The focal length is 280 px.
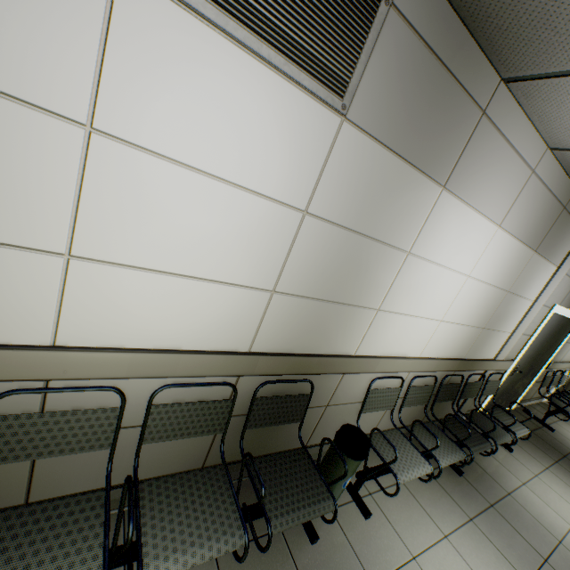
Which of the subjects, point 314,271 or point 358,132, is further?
point 314,271

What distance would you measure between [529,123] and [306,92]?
6.35 ft

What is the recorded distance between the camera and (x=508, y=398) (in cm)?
532

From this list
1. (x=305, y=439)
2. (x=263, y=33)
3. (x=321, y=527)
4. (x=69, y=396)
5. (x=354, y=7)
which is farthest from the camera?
(x=305, y=439)

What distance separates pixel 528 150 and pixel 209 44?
252 cm

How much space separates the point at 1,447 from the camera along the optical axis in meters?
1.28

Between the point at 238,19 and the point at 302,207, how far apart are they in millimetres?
797

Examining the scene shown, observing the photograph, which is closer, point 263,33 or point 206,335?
point 263,33

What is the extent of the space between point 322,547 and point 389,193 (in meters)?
2.51

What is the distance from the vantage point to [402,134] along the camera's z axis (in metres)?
1.65

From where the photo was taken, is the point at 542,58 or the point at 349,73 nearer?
the point at 349,73

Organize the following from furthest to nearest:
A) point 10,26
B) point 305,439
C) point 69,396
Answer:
point 305,439 → point 69,396 → point 10,26

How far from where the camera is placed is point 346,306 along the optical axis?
2092 mm

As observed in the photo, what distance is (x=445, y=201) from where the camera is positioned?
2.08 meters

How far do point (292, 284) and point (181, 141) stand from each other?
0.96m

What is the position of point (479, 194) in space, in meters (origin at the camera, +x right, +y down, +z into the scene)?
(1.52, -0.71, 2.23)

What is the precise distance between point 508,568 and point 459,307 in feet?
7.44

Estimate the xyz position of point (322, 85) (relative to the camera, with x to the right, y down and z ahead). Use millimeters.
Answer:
(173, -913, 1302)

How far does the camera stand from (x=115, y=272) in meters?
1.27

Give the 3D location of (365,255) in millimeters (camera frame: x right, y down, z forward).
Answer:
(550, -204, 1944)

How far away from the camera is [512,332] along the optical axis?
388 cm

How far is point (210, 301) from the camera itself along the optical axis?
155 cm

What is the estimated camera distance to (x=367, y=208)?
177 centimetres
